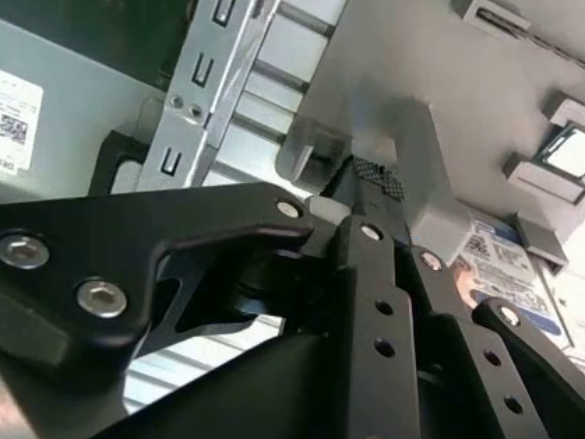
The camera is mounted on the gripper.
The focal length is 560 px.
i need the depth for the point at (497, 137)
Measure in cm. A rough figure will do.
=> Around 36 cm.
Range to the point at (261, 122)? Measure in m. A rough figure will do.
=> Roughly 0.38 m from the viewpoint.
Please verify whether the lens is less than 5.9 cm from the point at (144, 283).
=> no
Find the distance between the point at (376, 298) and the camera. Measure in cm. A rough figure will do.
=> That's 10 cm.
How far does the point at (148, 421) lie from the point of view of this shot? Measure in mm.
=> Around 67 mm.
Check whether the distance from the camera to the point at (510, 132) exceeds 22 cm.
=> yes
